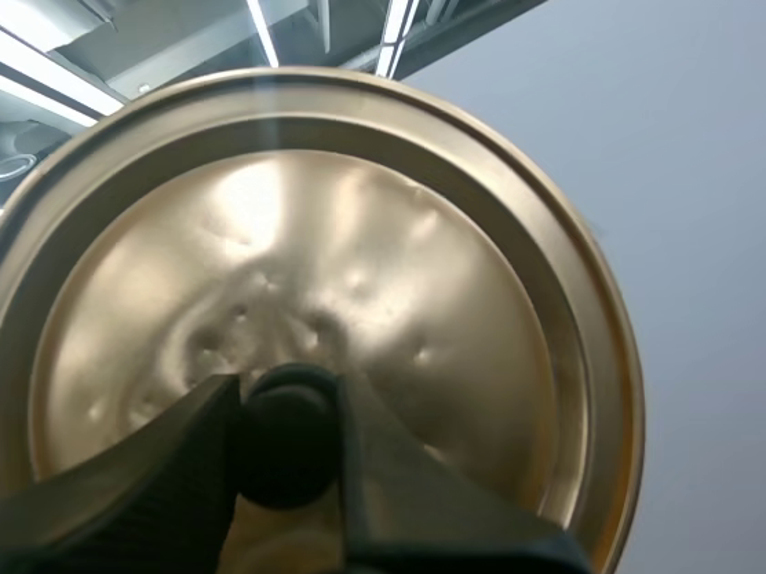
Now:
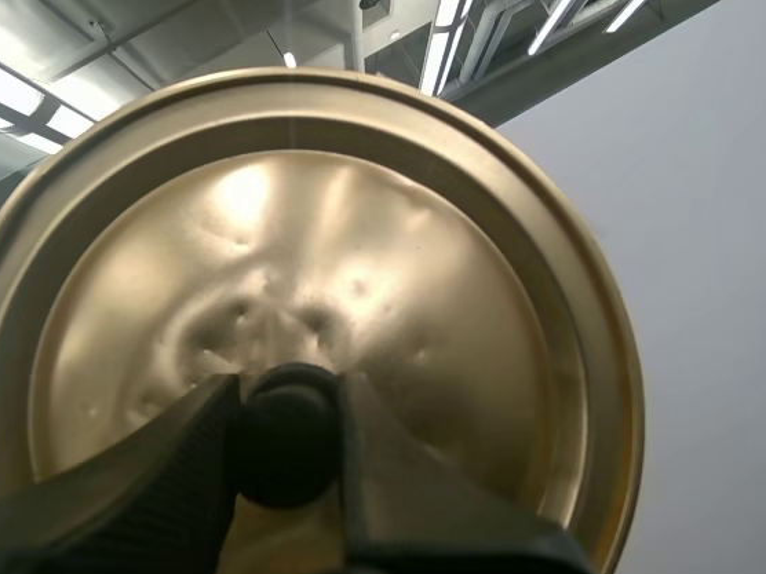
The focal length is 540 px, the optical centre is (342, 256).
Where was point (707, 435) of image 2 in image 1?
hidden
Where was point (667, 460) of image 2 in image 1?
hidden
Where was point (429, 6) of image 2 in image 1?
out of view
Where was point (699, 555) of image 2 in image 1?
hidden
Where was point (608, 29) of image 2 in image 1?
out of view
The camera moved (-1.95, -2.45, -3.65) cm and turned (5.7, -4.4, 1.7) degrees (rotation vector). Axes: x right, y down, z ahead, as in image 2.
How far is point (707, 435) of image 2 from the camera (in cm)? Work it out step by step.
In image 1: hidden, so can't triangulate
Estimated depth ≈ 43.6 cm
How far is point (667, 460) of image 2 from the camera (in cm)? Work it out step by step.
In image 1: hidden, so can't triangulate
Estimated depth ≈ 43.9 cm
